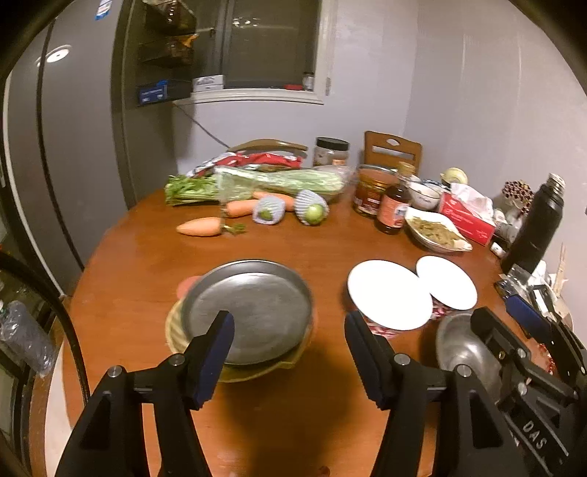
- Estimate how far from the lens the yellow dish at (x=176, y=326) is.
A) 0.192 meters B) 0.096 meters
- A) 0.192 meters
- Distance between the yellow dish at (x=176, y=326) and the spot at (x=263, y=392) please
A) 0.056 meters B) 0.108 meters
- B) 0.108 meters
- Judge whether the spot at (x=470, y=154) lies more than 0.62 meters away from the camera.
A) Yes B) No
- A) Yes
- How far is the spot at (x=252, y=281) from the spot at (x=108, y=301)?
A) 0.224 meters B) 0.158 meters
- A) 0.224 meters
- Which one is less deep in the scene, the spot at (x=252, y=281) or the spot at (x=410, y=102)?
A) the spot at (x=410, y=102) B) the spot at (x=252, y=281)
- B) the spot at (x=252, y=281)
